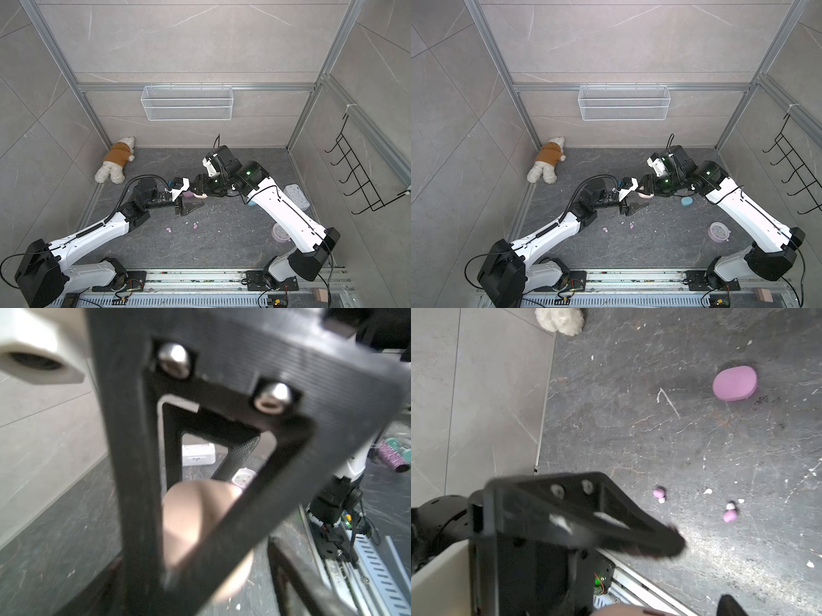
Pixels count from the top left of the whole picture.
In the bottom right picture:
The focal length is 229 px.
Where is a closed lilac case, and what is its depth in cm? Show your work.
Position in the image: (735, 382)
Edge pixels: (731, 367), (738, 400)
Size in pixels = √((738 - 731)² + (400 - 367)²) = 34 px
Real size ≈ 4.6 cm
Distance = focal length · real size / size in pixels = 229 · 4.6 / 34 = 31.0 cm
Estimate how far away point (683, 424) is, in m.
0.397
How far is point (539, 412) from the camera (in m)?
0.685
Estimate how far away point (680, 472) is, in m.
0.401
